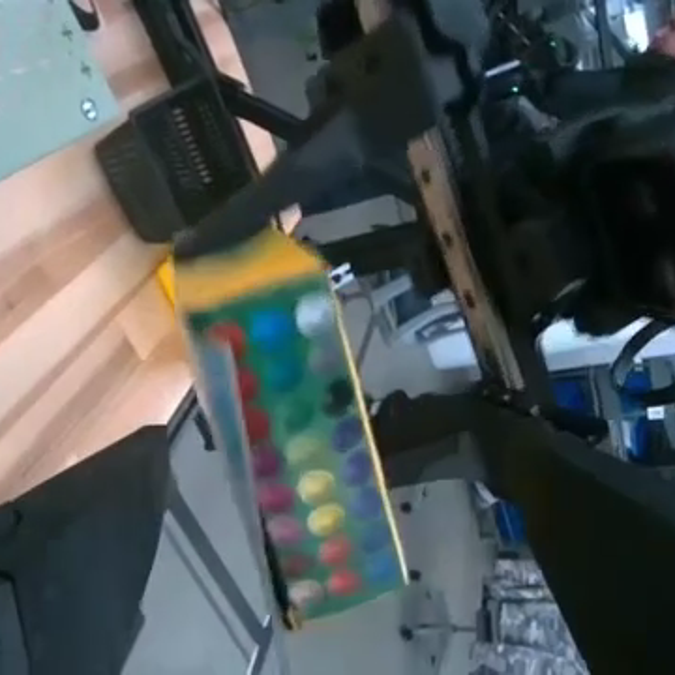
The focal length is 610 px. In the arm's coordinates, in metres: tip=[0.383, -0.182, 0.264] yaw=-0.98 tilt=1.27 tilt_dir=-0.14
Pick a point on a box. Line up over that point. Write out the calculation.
Box: pixel (287, 450)
Going straight down, the gripper lands at: (320, 452)
Offset right in the image: about -0.003 m
Offset up in the image: about 0.001 m
Image right, in the arm's axes = (cos(yaw), sin(yaw)) = (cos(-0.98), sin(-0.98)) = (0.557, -0.830)
Image up, in the arm's axes = (-sin(yaw), cos(yaw)) = (0.830, 0.557)
Move = offset right * image right + offset up * image up = -0.003 * (0.557, -0.830) + 0.001 * (0.830, 0.557) = (-0.001, 0.003) m
New position = tip + move = (0.383, -0.182) + (-0.001, 0.003) = (0.382, -0.179) m
Length of the move = sqrt((-0.001)^2 + 0.003^2) = 0.003 m
Already lined up (within 0.02 m)? 0.003 < 0.02, so yes
